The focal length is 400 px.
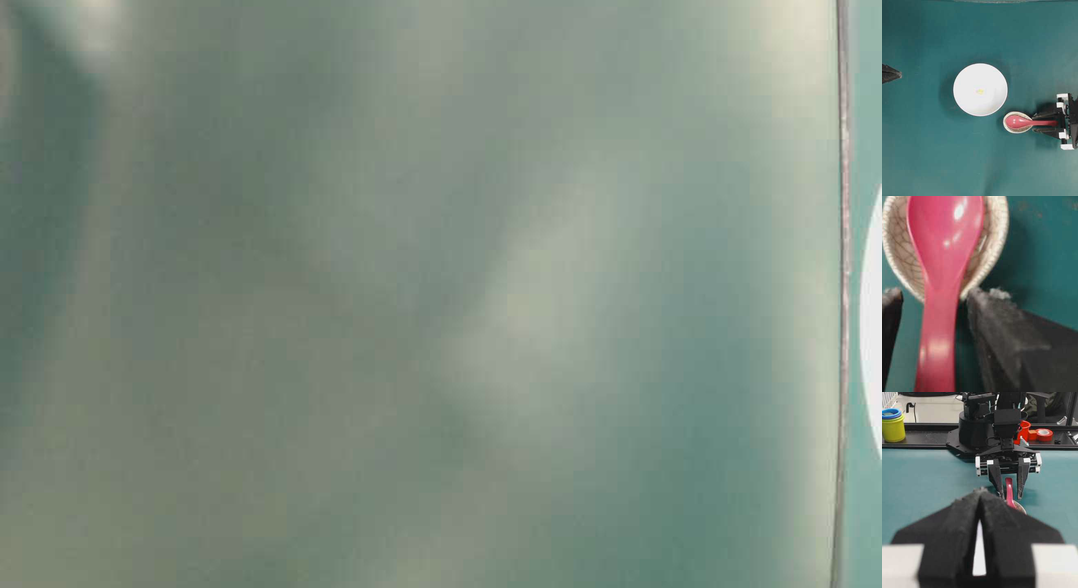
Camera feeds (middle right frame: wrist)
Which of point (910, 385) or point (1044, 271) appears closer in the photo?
point (910, 385)

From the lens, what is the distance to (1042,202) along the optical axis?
0.240 metres

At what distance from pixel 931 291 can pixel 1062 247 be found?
8.2 centimetres

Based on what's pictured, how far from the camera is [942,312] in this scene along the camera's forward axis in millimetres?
175

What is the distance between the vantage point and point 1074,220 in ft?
0.762

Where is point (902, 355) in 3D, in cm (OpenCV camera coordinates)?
(-3.6, 2.9, 18.6)

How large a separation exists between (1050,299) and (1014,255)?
3.2 cm

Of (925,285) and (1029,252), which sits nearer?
(925,285)

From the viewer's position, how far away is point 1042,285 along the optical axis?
0.208 meters

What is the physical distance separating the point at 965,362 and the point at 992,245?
56mm

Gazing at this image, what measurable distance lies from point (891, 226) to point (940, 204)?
2.8 cm

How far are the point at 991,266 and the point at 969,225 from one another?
0.026 metres

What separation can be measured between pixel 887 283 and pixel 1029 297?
74mm

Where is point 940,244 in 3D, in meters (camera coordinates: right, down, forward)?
(-0.019, -0.024, 0.193)

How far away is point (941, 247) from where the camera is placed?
193mm

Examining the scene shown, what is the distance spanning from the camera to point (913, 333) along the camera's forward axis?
19.2 cm

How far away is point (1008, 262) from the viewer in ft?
0.708

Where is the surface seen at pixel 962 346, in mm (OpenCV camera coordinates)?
(-8, 25, 189)

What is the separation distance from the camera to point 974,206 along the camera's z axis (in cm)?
19.8

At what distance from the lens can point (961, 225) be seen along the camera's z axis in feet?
0.647
